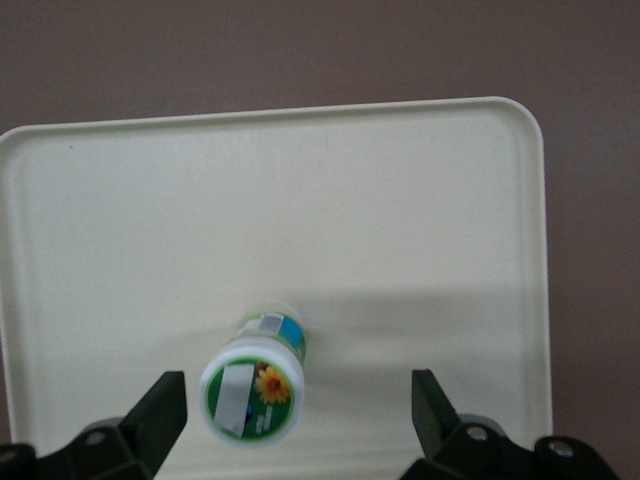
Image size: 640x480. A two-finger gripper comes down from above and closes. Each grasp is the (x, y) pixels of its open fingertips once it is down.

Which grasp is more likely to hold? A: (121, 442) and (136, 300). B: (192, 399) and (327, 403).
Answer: B

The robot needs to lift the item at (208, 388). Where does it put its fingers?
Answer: [[196, 352], [320, 398]]

